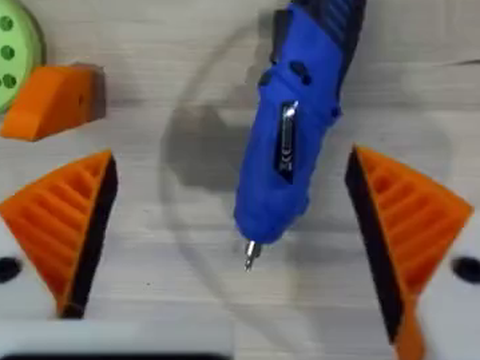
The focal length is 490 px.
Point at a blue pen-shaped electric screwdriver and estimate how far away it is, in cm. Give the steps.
Pixel: (317, 24)
Edge pixels: (258, 90), (339, 109)
Apparent size = sqrt((339 - 258)**2 + (109 - 90)**2) = 83 px
Real size ~ 5.2 cm
Distance = focal length * real size / apparent size = 490 * 5.2 / 83 = 30.7 cm
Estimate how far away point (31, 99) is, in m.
0.279
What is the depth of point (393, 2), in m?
0.328
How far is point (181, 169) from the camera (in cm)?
35.4
